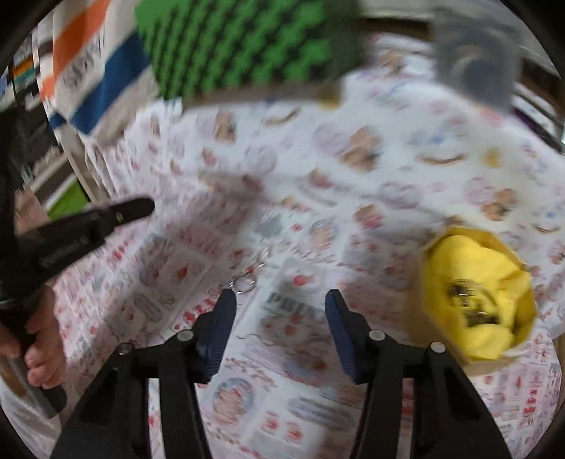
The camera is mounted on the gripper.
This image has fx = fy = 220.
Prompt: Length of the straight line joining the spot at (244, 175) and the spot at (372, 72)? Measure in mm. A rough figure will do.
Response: ~167 mm

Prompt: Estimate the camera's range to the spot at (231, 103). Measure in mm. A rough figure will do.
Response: ~165 mm

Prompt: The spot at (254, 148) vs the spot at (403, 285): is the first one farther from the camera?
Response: yes

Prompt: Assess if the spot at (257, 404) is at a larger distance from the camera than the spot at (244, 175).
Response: no

